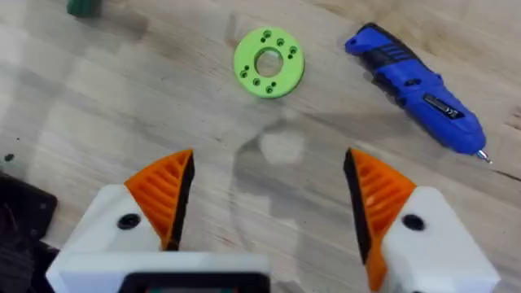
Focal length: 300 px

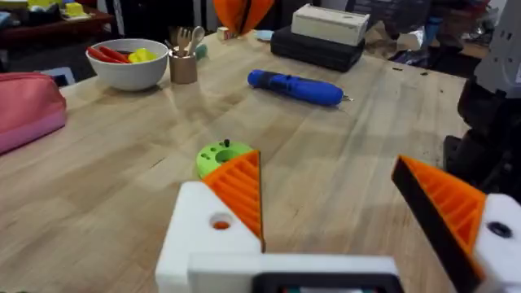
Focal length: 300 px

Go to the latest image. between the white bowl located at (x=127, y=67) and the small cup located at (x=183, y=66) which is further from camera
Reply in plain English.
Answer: The small cup, it's more distant.
